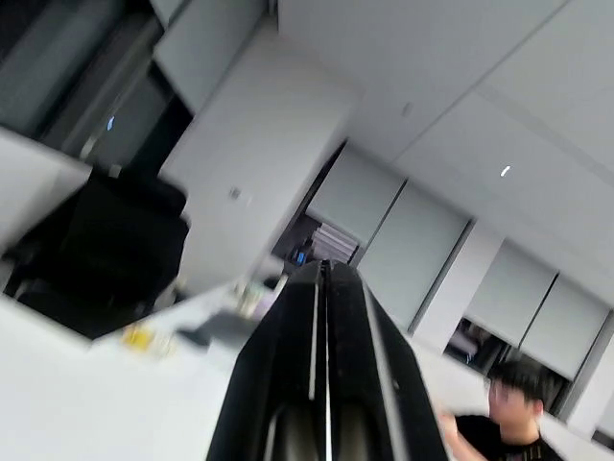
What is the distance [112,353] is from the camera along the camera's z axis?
565mm

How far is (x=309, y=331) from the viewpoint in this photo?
6.3 centimetres

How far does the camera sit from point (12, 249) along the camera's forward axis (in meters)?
0.941

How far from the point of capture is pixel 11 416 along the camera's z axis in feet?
1.119

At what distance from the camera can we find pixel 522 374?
3.564 feet

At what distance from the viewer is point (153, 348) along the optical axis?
0.609 m

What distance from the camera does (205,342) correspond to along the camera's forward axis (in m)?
0.795

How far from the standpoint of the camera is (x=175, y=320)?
84.4cm
